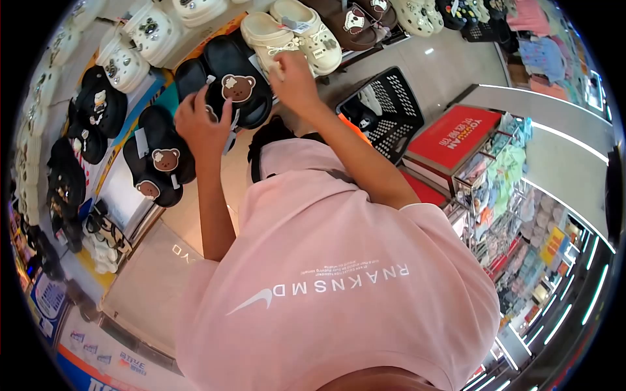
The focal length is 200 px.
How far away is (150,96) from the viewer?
379 mm

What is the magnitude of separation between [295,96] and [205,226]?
1.028 ft

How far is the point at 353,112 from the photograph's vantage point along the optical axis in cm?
113.4

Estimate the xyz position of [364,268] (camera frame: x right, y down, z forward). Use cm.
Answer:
(5.3, 7.6, 19.9)

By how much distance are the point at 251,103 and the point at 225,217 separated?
10.57 inches

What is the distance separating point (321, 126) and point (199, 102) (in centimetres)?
23.6

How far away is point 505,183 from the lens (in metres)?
0.946

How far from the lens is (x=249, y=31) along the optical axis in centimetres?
32.6

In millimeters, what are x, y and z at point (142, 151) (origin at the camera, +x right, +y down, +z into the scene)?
(-436, -114, 357)

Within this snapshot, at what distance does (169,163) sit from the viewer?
0.383 meters

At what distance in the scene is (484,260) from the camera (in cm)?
127.2

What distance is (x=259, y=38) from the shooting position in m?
0.322

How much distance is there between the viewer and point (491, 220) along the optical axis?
108.9cm

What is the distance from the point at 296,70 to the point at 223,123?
168 millimetres

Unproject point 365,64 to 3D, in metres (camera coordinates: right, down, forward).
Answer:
(0.406, -1.048, 1.300)

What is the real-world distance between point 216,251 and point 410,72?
1.871m

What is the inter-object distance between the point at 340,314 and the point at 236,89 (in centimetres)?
42.0

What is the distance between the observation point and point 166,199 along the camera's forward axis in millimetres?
441
